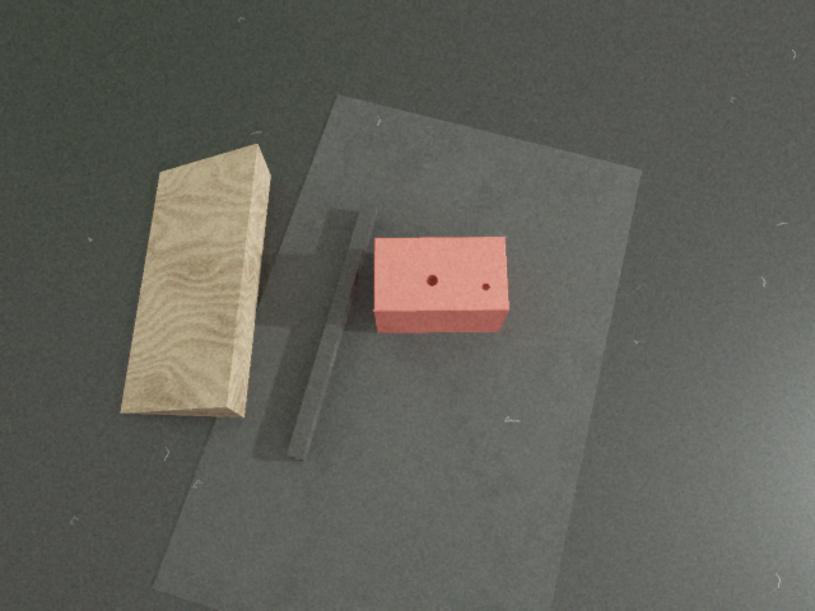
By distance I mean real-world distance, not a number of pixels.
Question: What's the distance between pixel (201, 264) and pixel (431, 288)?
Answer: 13 cm

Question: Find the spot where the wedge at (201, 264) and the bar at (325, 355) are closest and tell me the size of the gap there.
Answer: 3 cm

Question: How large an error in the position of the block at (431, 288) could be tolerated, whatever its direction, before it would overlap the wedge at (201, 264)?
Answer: 7 cm

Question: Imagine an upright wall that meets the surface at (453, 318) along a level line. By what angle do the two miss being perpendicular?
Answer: 90°

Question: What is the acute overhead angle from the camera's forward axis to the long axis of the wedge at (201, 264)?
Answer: 3°

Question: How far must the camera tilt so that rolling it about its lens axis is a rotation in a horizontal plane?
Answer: 18°

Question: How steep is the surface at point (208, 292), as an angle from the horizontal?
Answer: 28°

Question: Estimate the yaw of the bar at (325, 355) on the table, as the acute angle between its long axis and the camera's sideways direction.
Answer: 76°

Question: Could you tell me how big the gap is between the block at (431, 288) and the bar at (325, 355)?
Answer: 1 cm

